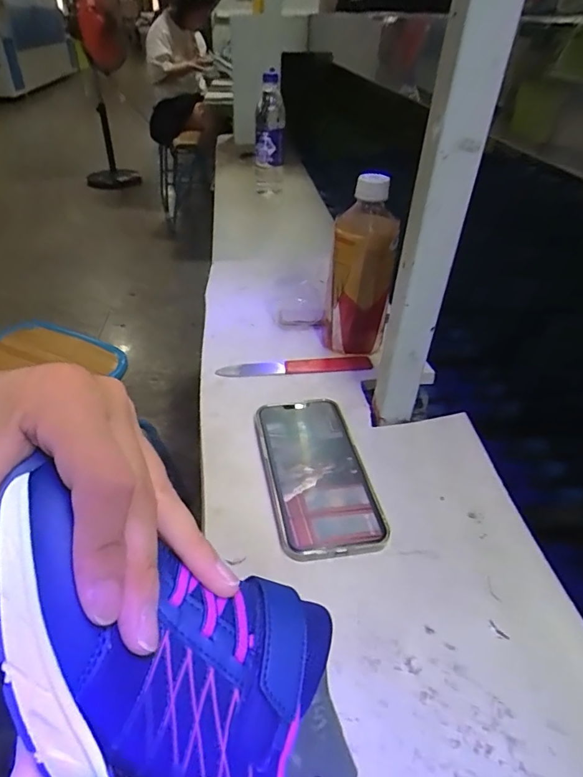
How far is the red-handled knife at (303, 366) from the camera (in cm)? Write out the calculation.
Opposite edges: (215, 372), (372, 362)
Real size parallel to the image plane: about 17.2 cm
Apparent size = sqrt((372 - 215)^2 + (372 - 362)^2) = 157 px
Focal length: about 480 px
Distance from the camera = focal length * real size / apparent size = 480 * 17.2 / 157 = 52.6 cm
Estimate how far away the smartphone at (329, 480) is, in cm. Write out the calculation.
Opposite edges: (306, 400), (341, 556)
Real size parallel to the image plane: about 13.6 cm
Apparent size = sqrt((341 - 306)^2 + (556 - 400)^2) = 160 px
Distance from the camera = focal length * real size / apparent size = 480 * 13.6 / 160 = 40.8 cm
